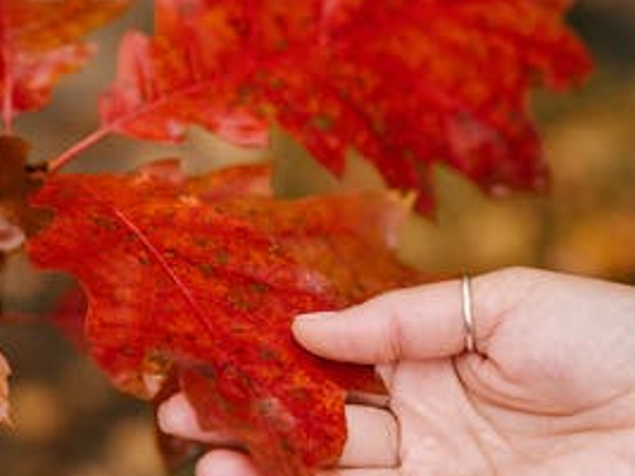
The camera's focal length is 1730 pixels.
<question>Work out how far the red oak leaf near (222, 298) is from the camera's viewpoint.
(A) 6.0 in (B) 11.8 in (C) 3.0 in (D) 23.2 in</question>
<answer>(D)</answer>
